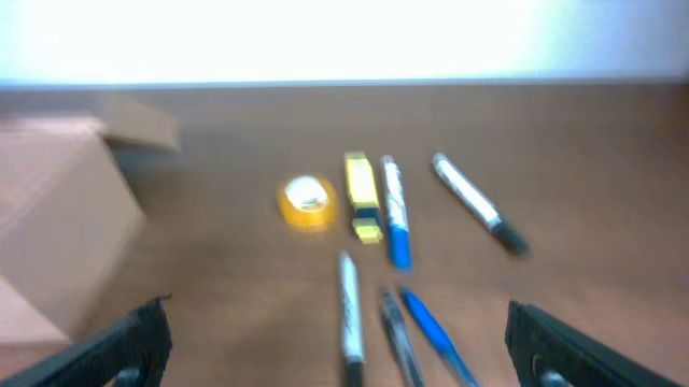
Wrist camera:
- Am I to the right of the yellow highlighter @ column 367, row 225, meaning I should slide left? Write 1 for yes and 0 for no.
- 0
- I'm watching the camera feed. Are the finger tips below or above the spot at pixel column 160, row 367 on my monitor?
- Above.
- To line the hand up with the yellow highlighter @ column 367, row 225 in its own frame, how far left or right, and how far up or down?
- Right 2.2 centimeters, down 8.6 centimeters.
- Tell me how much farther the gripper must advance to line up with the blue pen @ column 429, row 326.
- About 11.3 centimeters.
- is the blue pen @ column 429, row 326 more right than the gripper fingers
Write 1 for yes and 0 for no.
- 1
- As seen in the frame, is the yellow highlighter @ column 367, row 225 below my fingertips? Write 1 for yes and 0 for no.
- 0.
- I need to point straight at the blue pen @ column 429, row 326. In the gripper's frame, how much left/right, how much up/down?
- Right 6.1 centimeters, down 11.7 centimeters.
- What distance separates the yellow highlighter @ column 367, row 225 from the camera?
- About 31.4 centimeters.
